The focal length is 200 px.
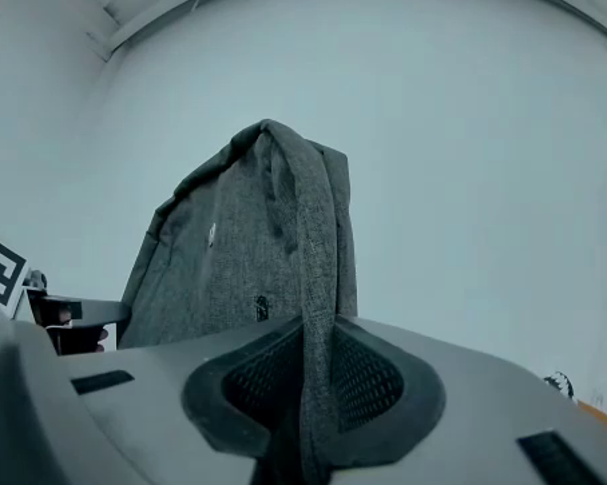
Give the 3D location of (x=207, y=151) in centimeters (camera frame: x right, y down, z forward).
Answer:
(-31.5, -28.8, 58.7)

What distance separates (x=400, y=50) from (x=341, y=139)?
0.439 meters

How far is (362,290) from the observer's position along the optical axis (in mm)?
454

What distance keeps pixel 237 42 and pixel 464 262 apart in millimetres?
1179

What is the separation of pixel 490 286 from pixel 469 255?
9.7cm

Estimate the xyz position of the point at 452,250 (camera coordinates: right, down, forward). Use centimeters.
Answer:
(35.1, 2.6, 40.9)

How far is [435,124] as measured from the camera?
1.412 ft

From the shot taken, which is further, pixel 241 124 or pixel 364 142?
pixel 241 124

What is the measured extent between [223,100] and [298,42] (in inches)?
14.54

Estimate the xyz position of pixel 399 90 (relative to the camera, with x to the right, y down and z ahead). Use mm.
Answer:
(280, -447, 459)

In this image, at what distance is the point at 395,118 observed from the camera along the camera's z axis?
45.8cm

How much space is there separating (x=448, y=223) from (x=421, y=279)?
150 millimetres

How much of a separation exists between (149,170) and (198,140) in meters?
0.254

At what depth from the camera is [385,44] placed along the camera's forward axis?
0.475 meters

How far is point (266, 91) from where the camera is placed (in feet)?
1.831

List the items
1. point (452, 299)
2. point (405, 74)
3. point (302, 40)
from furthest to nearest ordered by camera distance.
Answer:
1. point (302, 40)
2. point (405, 74)
3. point (452, 299)

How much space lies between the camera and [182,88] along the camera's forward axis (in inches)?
26.12

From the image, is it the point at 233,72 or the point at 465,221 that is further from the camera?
the point at 233,72

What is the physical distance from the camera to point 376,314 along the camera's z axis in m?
0.442

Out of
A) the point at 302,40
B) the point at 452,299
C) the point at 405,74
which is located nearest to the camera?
the point at 452,299

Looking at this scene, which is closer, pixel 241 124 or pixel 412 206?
pixel 412 206

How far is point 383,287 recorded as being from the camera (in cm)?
44.3

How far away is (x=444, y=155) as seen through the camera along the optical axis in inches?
16.62
